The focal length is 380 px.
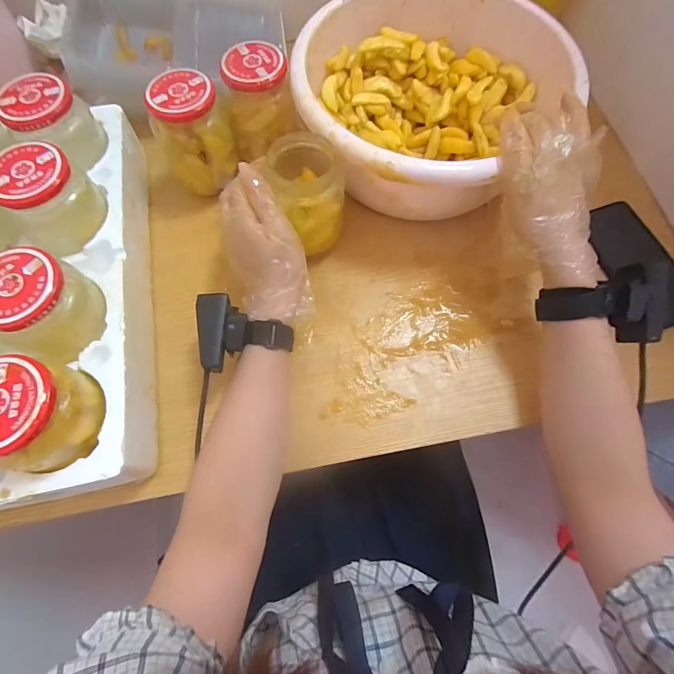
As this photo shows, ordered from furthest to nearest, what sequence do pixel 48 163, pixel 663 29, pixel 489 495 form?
pixel 489 495 > pixel 663 29 > pixel 48 163

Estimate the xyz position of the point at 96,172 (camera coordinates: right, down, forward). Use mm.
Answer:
(-256, -174, 398)

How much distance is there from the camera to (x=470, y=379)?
0.41 m

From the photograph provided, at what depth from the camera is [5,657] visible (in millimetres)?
407

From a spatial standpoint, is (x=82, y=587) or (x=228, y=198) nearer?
(x=228, y=198)

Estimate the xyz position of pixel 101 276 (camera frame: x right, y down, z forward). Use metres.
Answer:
(-0.224, -0.057, 0.356)

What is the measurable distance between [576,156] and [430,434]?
0.28 meters

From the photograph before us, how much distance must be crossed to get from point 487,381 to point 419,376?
7.0 cm

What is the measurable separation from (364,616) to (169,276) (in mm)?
380

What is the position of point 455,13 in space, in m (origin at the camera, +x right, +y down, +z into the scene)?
(0.143, -0.393, 0.482)

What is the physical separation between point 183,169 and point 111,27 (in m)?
0.27

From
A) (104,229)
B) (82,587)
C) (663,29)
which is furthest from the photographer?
(82,587)

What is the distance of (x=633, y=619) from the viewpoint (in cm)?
22.1

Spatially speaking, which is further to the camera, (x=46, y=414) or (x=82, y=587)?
(x=82, y=587)

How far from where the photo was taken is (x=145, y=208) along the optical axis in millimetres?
453

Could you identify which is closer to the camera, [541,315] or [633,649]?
[633,649]

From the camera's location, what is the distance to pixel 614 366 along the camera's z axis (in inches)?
13.27

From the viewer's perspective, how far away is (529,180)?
33.7 centimetres

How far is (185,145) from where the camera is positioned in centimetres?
40.7

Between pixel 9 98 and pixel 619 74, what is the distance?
707 millimetres

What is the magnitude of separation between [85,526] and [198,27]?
71.4cm

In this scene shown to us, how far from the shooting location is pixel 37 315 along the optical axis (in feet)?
0.93

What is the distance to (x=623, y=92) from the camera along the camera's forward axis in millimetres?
515
